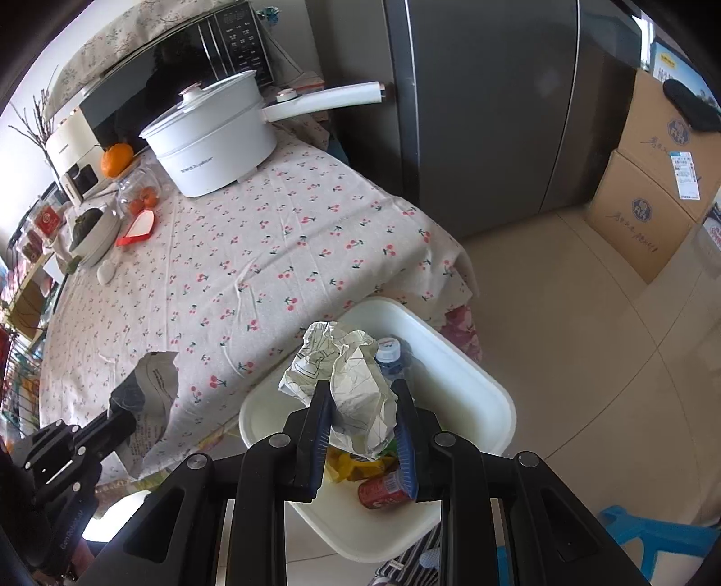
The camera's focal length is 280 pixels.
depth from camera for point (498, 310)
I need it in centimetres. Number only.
56.0
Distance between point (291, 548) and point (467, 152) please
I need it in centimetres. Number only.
81.0
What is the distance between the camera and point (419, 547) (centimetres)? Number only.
32.3
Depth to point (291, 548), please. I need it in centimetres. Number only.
38.1
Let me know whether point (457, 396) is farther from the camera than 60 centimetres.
No.
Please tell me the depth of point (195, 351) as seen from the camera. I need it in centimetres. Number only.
25.2
